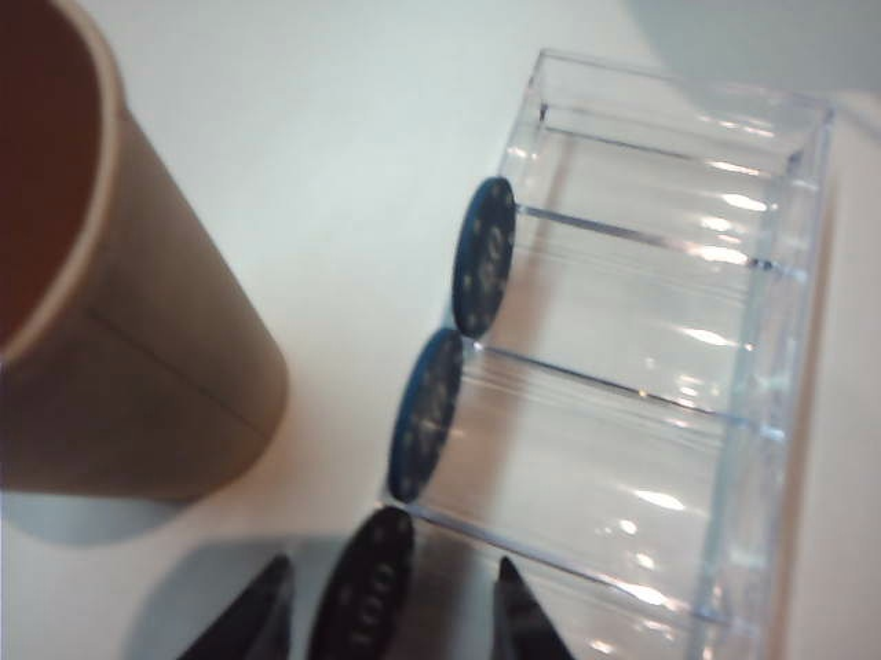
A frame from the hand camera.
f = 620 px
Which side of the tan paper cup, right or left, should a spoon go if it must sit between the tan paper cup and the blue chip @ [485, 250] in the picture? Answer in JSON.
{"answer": "right"}
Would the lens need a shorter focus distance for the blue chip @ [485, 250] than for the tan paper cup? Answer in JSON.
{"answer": "no"}
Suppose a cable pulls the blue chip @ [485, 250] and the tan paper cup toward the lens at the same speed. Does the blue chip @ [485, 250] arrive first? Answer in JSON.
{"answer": "no"}
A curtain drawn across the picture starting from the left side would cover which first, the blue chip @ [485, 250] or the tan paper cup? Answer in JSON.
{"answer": "the tan paper cup"}
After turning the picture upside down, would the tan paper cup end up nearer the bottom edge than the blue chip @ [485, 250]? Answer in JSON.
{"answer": "no"}
